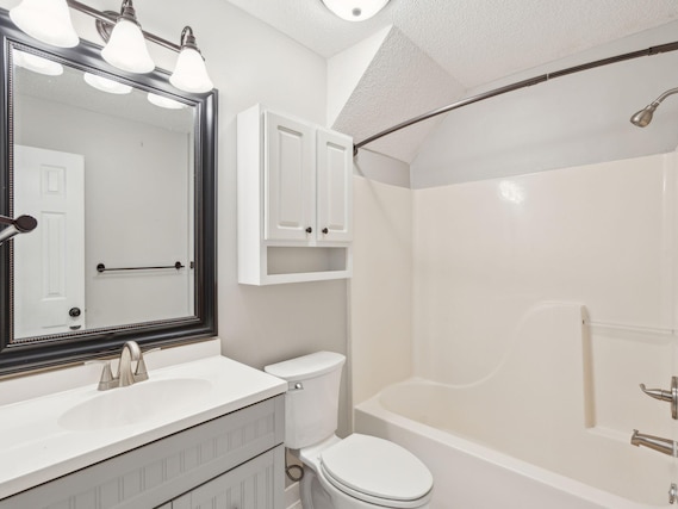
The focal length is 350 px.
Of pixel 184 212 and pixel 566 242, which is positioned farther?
pixel 566 242

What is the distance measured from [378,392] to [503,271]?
43.9 inches

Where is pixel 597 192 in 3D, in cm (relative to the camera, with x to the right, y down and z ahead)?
(138, -33, 190)

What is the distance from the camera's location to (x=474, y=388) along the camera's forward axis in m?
2.30

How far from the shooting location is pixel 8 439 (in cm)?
83

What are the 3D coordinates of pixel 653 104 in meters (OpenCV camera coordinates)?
(1.17, -0.56, 1.32)

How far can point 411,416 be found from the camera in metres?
2.38

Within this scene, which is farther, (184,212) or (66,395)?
(184,212)

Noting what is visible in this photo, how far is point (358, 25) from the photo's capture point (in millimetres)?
1755

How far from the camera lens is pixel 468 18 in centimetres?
172

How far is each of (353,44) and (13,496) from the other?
2172 millimetres

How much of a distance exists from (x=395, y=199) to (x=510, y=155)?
776mm

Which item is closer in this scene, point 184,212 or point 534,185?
point 184,212

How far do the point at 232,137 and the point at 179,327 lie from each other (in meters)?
0.86

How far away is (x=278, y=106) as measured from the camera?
5.90 feet

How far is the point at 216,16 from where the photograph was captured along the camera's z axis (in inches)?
60.1

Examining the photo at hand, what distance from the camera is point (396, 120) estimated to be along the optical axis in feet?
7.49

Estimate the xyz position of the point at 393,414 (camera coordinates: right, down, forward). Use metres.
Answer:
(0.32, 0.94, 2.05)

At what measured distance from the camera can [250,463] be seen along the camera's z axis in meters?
1.10

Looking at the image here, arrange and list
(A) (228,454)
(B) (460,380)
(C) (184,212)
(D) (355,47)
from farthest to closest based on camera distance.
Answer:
1. (B) (460,380)
2. (D) (355,47)
3. (C) (184,212)
4. (A) (228,454)

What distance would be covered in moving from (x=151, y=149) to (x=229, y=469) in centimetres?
117

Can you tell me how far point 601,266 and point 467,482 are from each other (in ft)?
4.29

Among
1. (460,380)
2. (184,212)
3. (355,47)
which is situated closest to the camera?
(184,212)
